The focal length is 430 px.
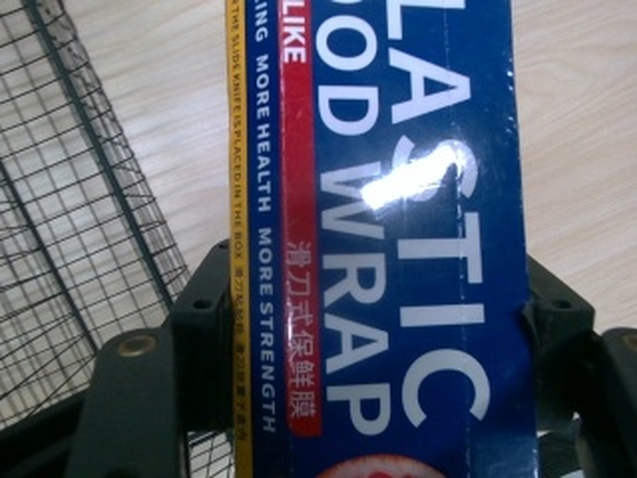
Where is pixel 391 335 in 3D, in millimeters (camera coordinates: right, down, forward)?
(12, 16, 71)

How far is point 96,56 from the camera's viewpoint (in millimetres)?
259

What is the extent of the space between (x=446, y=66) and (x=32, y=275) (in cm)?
28.1

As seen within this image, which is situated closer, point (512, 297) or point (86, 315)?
point (512, 297)

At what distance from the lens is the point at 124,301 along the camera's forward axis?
0.902 ft

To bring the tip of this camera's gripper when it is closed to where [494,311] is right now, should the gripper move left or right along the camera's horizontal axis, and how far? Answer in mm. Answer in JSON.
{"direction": "right", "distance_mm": 20}

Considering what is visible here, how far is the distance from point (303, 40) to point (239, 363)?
56 millimetres

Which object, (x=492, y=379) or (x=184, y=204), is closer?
(x=492, y=379)

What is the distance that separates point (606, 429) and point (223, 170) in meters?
0.246

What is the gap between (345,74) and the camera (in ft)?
0.240

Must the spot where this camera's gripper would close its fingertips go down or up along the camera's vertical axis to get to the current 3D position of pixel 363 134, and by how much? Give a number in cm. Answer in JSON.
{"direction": "up", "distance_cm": 2.5}

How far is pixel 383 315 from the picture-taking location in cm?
7.1

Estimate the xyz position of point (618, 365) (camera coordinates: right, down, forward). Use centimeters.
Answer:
(4.5, 1.9, 6.4)

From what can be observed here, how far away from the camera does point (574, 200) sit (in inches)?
12.25

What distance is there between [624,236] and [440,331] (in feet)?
1.061

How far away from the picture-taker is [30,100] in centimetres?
25.6

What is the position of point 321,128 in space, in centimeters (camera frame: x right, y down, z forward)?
(0.0, -1.8, 7.2)

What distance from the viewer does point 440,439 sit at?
70mm

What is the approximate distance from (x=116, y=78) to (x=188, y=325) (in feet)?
0.794

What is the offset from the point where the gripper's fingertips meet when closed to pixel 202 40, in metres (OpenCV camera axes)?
(-0.082, -0.130, 0.153)

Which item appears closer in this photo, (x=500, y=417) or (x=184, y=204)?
(x=500, y=417)

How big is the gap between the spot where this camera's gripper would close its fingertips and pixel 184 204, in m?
0.189

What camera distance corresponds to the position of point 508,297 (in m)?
0.074

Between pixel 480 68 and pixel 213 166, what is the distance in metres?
0.221

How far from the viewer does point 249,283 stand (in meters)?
0.072
